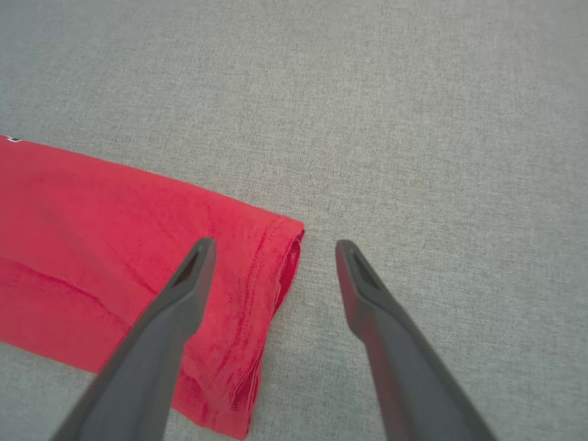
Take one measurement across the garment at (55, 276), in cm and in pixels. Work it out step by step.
True span ≈ 13.4 cm
Endpoints: (30, 351), (95, 159)
Span in the image = √((95 - 30)² + (351 - 159)²) = 203 px
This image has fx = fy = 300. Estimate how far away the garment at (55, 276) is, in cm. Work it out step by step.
Distance = focal length × true span / span in the image = 300 × 13.4 / 203 = 19.8 cm
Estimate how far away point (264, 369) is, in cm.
17.5
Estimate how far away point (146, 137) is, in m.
0.227
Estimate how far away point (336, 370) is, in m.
0.169
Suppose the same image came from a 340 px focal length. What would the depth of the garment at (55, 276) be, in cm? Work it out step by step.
Distance = focal length × true span / span in the image = 340 × 13.4 / 203 = 22.4 cm
